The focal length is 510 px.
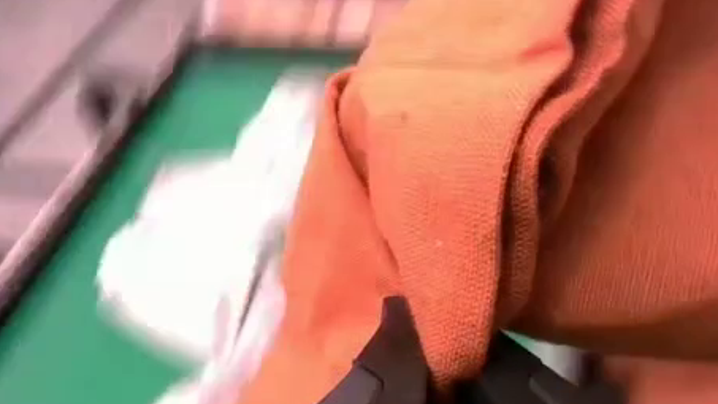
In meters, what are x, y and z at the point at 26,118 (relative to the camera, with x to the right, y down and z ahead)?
(-1.427, -0.357, 2.272)

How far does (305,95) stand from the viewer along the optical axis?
600 mm

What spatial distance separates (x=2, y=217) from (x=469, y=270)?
7.082 feet

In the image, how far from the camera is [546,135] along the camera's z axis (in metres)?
0.083

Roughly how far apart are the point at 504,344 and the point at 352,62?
681 millimetres

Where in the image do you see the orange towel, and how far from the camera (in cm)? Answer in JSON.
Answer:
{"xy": [427, 328], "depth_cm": 7.9}

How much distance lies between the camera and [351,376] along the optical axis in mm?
69

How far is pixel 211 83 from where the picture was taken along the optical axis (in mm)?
713

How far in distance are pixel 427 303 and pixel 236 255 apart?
1.219ft

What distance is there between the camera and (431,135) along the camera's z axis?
87 mm

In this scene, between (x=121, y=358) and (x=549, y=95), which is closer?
(x=549, y=95)

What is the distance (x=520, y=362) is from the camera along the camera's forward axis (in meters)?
0.072

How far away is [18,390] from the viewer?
1.354 feet

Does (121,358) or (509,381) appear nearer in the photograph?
(509,381)

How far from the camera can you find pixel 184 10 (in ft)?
9.507

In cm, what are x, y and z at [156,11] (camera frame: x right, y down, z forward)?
(-111.0, -103.8, 292.0)

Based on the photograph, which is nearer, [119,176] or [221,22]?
[119,176]

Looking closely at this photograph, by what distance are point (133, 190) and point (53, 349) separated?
193 mm
